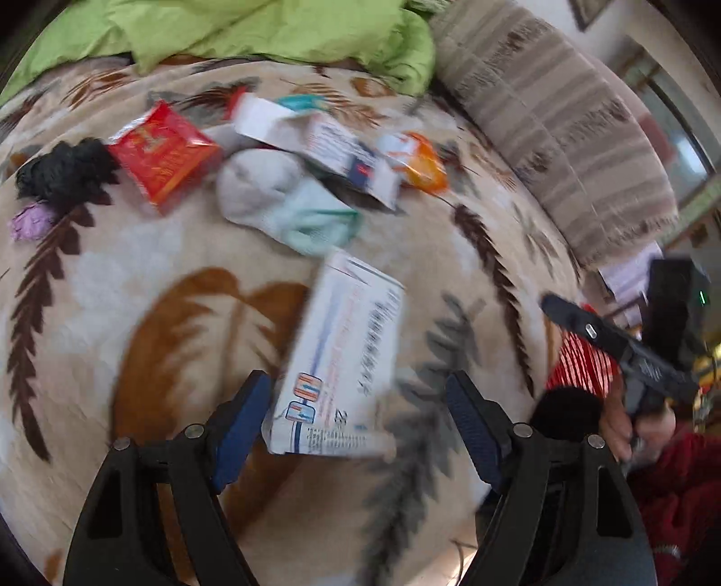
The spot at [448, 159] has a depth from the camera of 0.37 meters.
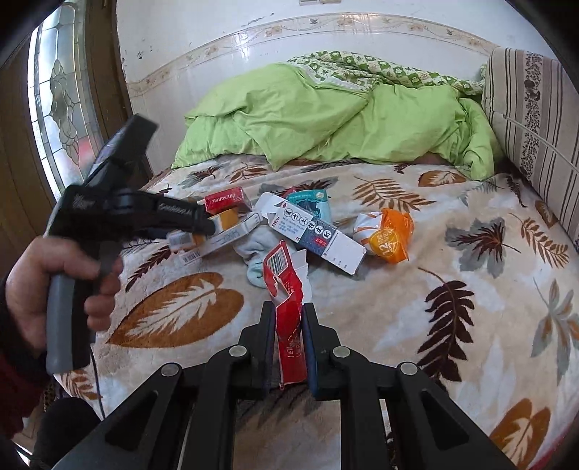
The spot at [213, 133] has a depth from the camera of 0.61 meters.
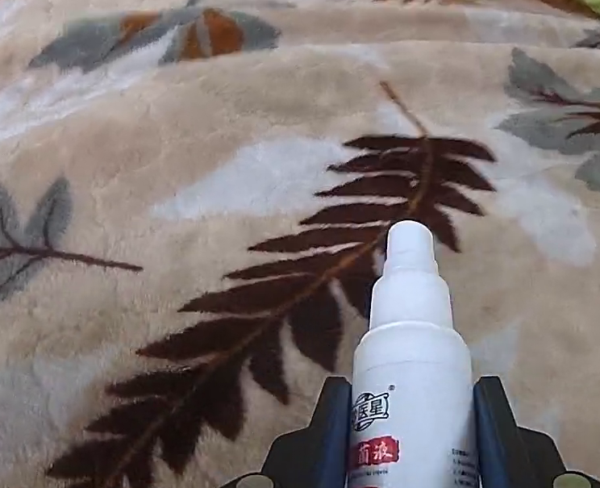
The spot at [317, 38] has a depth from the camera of 0.24 meters.
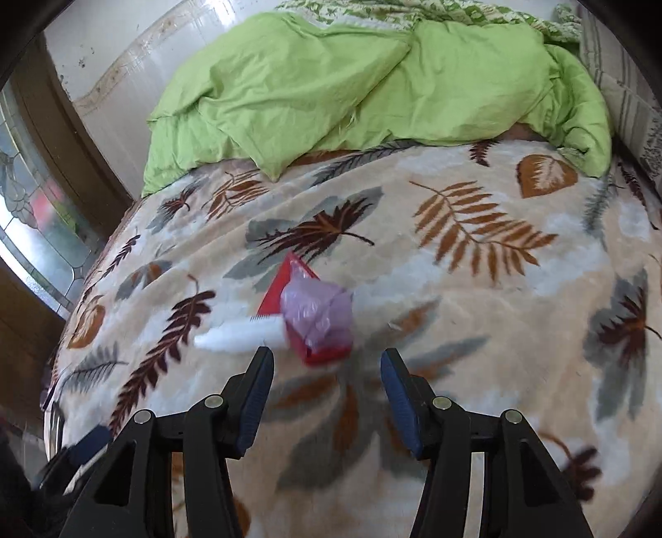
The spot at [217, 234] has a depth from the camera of 0.31 meters.
